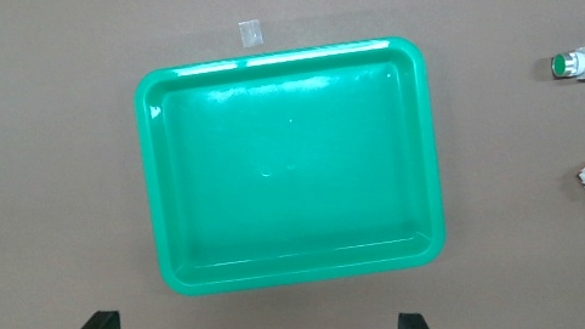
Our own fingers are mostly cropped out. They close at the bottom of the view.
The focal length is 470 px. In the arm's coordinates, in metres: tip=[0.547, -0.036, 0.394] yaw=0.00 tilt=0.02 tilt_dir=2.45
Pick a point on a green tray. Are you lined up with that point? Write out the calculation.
Green tray: pixel (290, 162)
Where the gripper would land: (288, 172)
Offset right in the image ~ 0.003 m
Offset up in the image ~ 0.013 m
Image right, in the arm's axes = (cos(yaw), sin(yaw)) = (cos(0.00), sin(0.00)) = (1.000, 0.000)
Image up, in the arm's axes = (-sin(yaw), cos(yaw)) = (0.000, 1.000)
Move = offset right * image right + offset up * image up = 0.003 * (1.000, 0.000) + 0.013 * (0.000, 1.000) = (0.003, 0.013) m
Goal = tip + move = (0.547, -0.036) + (0.003, 0.013) = (0.550, -0.023) m
Distance to move = sqrt(0.003**2 + 0.013**2) = 0.013 m
Lined up (within 0.02 m)? 0.013 < 0.02, so yes
